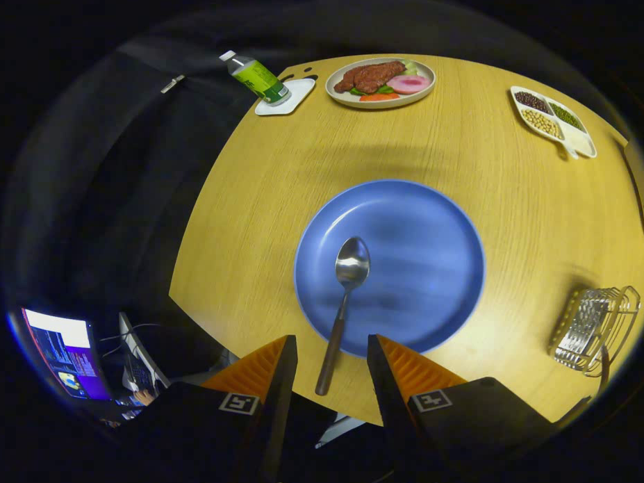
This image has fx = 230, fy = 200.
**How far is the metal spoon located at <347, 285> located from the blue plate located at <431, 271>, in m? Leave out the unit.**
0.094

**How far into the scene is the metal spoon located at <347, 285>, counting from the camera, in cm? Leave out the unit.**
24.8

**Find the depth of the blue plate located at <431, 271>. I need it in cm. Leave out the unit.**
21.4

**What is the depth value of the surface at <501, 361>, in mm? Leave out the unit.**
149

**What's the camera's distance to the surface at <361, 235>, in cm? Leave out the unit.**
25.9

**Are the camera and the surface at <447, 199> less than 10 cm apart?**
no

